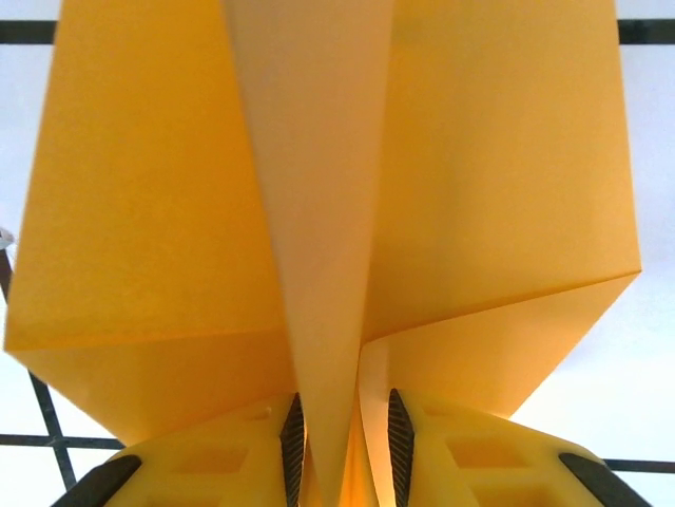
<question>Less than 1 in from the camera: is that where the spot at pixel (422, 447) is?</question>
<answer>No.</answer>
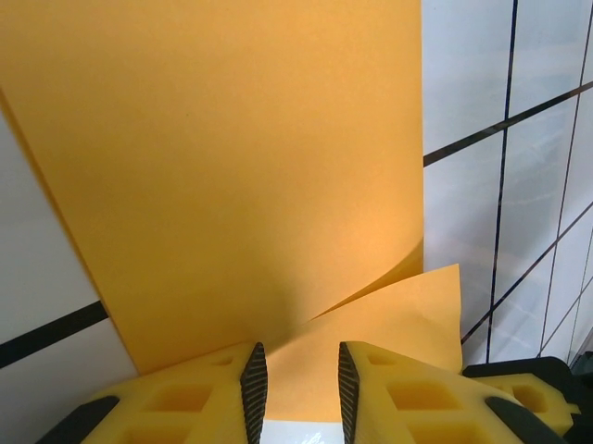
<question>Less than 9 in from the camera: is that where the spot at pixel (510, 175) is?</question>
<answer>Yes.</answer>
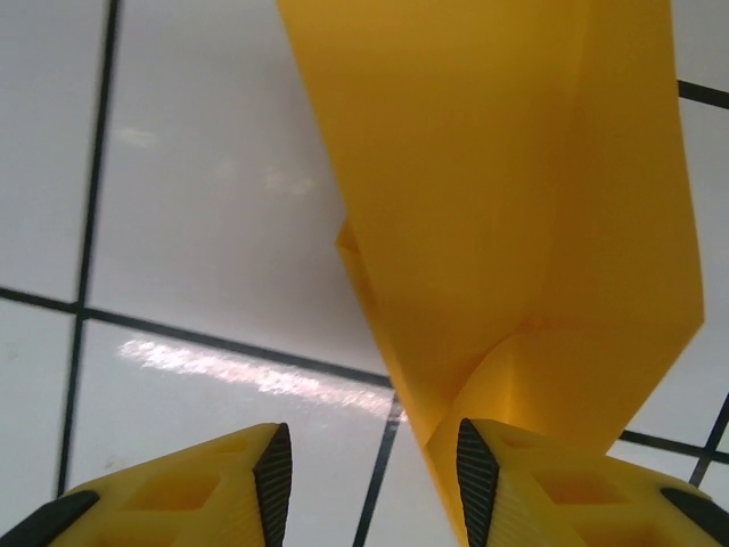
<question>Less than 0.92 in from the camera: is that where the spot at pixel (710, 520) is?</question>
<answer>No.</answer>
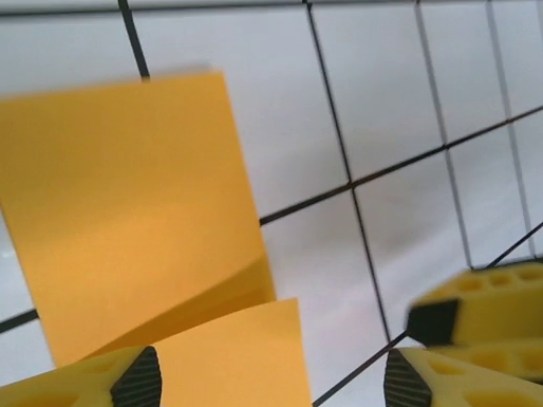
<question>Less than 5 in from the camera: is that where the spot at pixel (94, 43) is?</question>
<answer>No.</answer>
